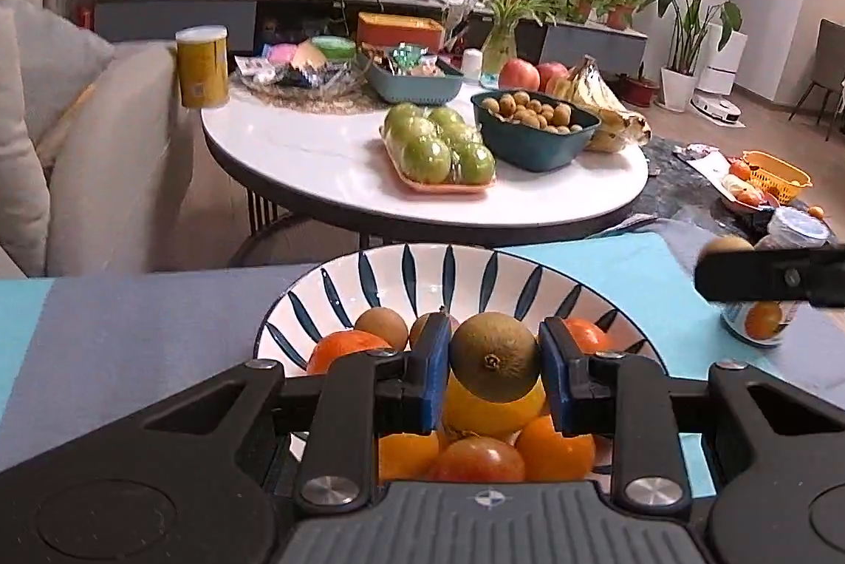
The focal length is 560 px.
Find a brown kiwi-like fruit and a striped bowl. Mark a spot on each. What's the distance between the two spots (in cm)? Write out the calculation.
Brown kiwi-like fruit: at (491, 350), depth ≈ 13.5 cm
Striped bowl: at (414, 280), depth ≈ 29.6 cm
Offset across the image ≈ 4.2 cm
Depth offset = 29.6 − 13.5 = 16.1 cm
Straight-line distance = √(offset across the image² + depth offset²) = √(4.2² + 16.1²) = 16.6 cm
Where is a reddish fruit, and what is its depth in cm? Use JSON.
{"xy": [471, 460], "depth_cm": 17.9}
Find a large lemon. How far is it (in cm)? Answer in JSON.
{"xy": [467, 414], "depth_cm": 19.9}
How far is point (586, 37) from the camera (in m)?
2.808
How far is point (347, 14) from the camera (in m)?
2.207
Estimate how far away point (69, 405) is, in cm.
18.1
